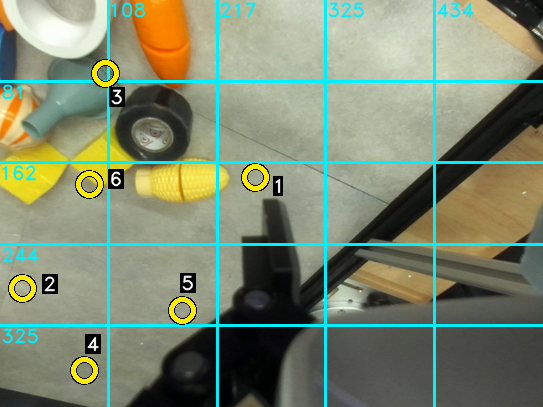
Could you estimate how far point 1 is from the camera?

400 millimetres

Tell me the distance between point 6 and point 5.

215 millimetres

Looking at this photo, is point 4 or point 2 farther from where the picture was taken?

point 4

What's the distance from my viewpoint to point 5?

543 millimetres

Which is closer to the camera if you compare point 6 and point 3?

point 3

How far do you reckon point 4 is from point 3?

503 millimetres

